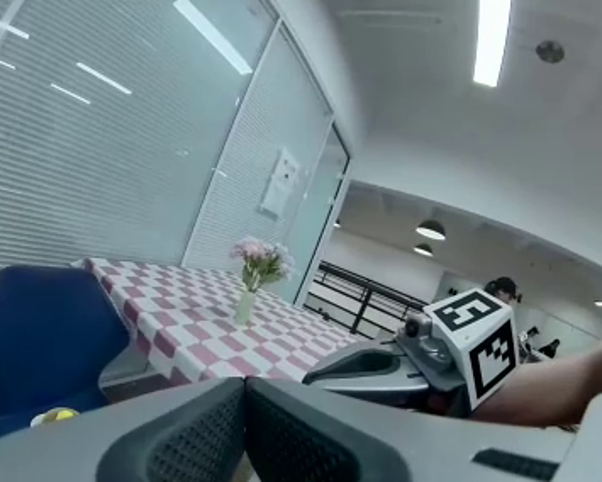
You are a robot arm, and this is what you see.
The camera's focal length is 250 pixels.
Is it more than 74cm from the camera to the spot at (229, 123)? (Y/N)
Y

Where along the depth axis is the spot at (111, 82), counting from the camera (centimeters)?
Somewhere near 72.8cm.

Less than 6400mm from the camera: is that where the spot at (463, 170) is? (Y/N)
Y

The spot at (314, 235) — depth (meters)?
Maybe 3.121m.

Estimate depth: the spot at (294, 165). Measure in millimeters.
About 2119mm from the camera.

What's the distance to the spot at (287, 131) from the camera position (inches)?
74.6in or so.

